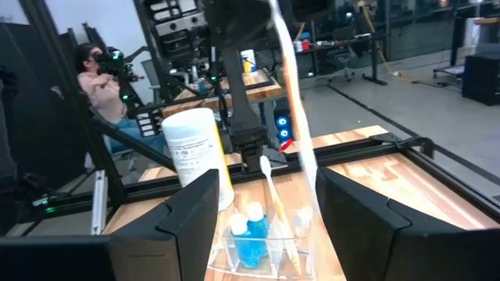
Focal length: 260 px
- Give me the range from the camera to the toothbrush at column 287, row 232.
[A] 38.4 cm [B] 6.3 cm [C] 21.0 cm [D] 11.5 cm
- A
- what correction lines the end effector up with the toothbrush at column 287, row 232? horizontal and vertical
[A] right by 4.7 cm; up by 21.4 cm [B] left by 4.7 cm; down by 21.4 cm [C] right by 4.7 cm; down by 21.4 cm [D] left by 4.7 cm; up by 21.4 cm
- C
